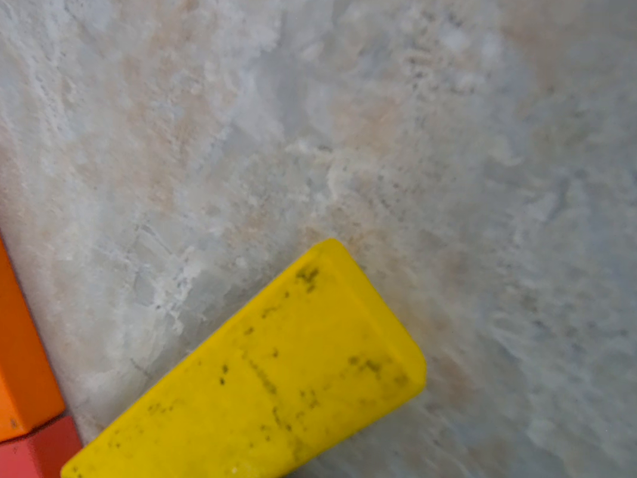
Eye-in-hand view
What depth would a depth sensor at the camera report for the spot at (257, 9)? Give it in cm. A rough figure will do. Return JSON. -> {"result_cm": 9}
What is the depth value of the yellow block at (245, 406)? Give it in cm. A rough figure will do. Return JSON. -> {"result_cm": 8}
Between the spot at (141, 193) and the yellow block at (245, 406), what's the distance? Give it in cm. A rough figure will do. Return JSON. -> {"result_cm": 6}
